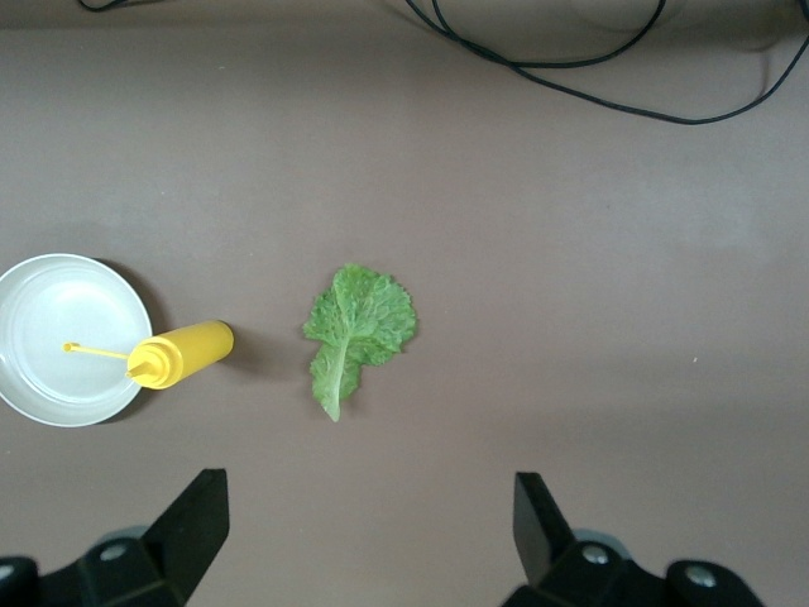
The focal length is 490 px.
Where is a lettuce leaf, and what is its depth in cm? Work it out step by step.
Position in the image: (363, 316)
Endpoints: (311, 373), (395, 283)
Apparent size = sqrt((395 - 311)^2 + (373 - 283)^2) = 123 px
Physical size: about 14.0 cm
Depth = focal length * physical size / apparent size = 490 * 14.0 / 123 = 55.8 cm
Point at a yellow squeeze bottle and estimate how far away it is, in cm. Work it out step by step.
Position in the image: (164, 359)
Endpoints: (172, 331), (186, 376)
Apparent size = sqrt((186 - 172)^2 + (376 - 331)^2) = 47 px
Physical size: about 4.3 cm
Depth = focal length * physical size / apparent size = 490 * 4.3 / 47 = 44.8 cm
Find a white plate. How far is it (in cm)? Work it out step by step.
Position in the image: (57, 297)
Endpoints: (75, 256), (75, 425)
Apparent size = 425 - 256 = 169 px
Physical size: about 19.4 cm
Depth = focal length * physical size / apparent size = 490 * 19.4 / 169 = 56.2 cm
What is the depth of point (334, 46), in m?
0.550
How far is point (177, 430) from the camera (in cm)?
58.2
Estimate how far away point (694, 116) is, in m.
0.553
